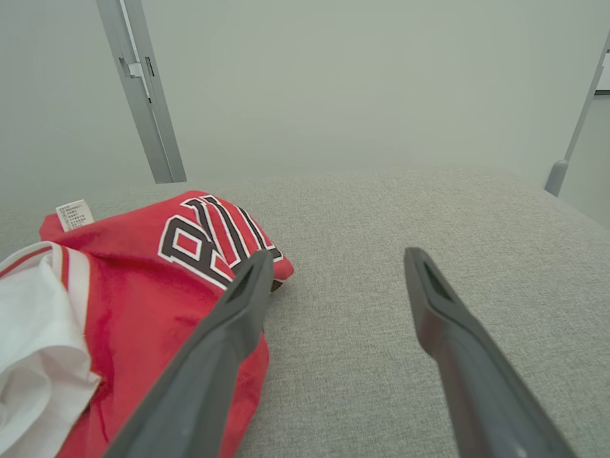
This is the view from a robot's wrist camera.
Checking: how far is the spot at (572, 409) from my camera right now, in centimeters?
17.8
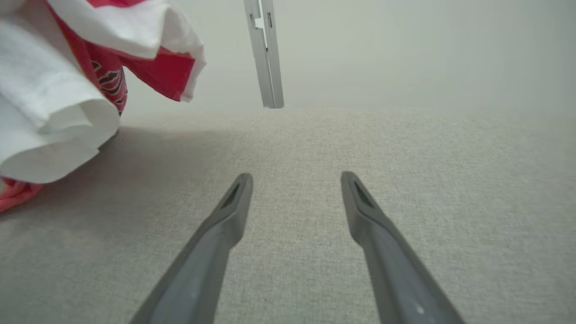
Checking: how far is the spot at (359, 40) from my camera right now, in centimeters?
56.8
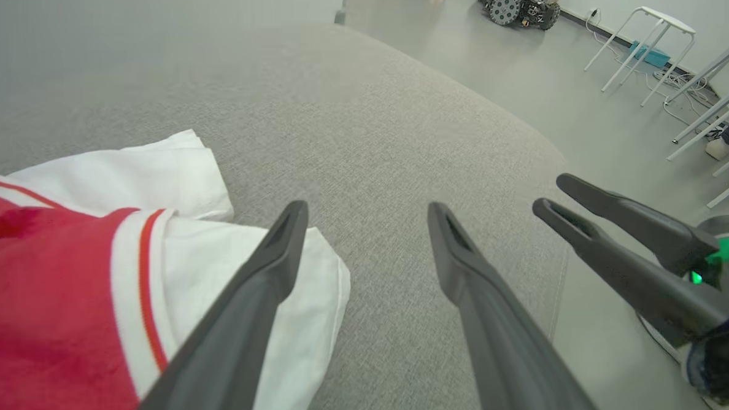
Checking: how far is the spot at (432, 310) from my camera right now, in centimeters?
20.4
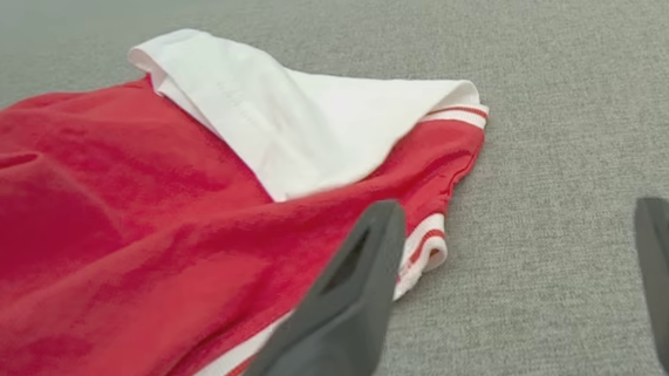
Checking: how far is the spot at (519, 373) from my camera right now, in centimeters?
16.0
